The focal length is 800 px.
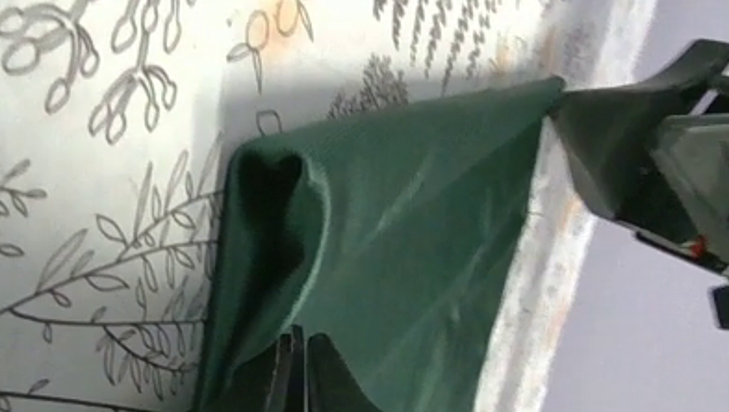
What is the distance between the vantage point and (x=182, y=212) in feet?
0.362

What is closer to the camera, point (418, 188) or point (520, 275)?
point (418, 188)

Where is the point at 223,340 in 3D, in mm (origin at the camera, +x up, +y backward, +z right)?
(-22, -127, -23)

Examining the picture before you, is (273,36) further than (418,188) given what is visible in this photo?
No

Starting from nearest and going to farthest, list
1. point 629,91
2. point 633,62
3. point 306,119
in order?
point 306,119 → point 629,91 → point 633,62

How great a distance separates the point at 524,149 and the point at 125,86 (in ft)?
0.772

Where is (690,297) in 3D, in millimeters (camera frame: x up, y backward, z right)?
(-92, -812, 323)

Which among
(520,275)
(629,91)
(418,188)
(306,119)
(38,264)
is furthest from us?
(520,275)

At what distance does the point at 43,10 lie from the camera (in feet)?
0.256

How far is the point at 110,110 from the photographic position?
9.1cm

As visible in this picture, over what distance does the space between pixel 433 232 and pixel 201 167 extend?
0.124 metres

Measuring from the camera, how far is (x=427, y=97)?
0.664 ft

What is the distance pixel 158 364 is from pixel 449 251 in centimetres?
14.7

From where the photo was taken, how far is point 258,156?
0.397 ft

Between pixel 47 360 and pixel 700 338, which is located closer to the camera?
pixel 47 360

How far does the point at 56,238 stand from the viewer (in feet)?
0.287

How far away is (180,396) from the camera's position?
0.405 ft

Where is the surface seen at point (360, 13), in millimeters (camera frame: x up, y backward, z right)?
(35, -149, -1)

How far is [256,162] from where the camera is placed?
121 millimetres

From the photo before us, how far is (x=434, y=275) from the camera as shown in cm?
24.2

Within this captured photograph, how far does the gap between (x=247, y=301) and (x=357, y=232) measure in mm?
38

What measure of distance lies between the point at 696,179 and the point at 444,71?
0.147 m

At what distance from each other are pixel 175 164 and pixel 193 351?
0.034m
